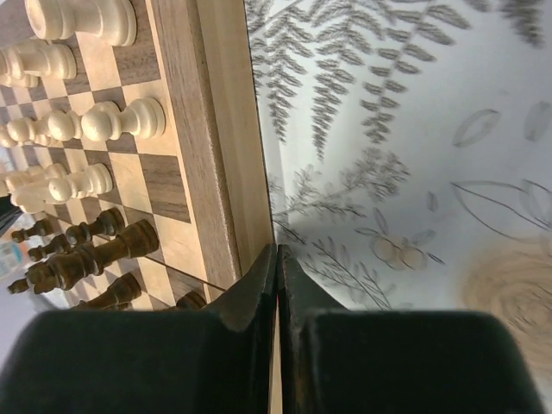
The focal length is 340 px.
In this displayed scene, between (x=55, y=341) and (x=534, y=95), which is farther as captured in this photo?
(x=534, y=95)

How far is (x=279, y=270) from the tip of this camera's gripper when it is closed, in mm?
34

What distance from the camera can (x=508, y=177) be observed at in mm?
89

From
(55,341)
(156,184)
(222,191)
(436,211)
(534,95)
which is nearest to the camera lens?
(55,341)

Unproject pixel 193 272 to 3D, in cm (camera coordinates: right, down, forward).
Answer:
(-4.2, 3.0, 16.5)

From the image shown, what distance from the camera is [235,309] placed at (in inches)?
3.12

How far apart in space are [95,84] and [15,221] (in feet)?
0.826

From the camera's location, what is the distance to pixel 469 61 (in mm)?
86

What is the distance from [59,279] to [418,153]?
0.586ft

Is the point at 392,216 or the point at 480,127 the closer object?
the point at 480,127

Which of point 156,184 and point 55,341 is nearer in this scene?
point 55,341

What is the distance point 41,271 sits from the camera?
170 millimetres

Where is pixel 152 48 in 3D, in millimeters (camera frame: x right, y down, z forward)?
(-50, -63, 130)

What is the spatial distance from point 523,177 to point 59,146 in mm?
267

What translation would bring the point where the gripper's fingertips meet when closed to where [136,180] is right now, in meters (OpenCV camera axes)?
(-0.072, -0.035, 0.025)

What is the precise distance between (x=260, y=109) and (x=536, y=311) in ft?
0.371

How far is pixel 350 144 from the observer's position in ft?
0.377

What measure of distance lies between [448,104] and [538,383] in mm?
89

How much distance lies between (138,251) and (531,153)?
0.563 ft

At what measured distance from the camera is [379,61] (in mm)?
100

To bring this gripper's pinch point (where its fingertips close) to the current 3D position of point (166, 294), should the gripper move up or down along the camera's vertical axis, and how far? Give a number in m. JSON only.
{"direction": "down", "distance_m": 0.029}

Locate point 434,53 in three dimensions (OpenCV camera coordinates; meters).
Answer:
(0.042, -0.042, 0.090)

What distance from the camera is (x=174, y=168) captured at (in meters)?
0.146

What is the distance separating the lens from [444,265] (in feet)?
0.356

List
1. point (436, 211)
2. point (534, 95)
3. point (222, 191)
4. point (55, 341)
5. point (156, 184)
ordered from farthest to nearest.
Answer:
1. point (156, 184)
2. point (222, 191)
3. point (436, 211)
4. point (534, 95)
5. point (55, 341)

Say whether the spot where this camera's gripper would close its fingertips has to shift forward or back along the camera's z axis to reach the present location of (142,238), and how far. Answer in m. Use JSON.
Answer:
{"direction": "forward", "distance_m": 0.029}

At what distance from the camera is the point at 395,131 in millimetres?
104
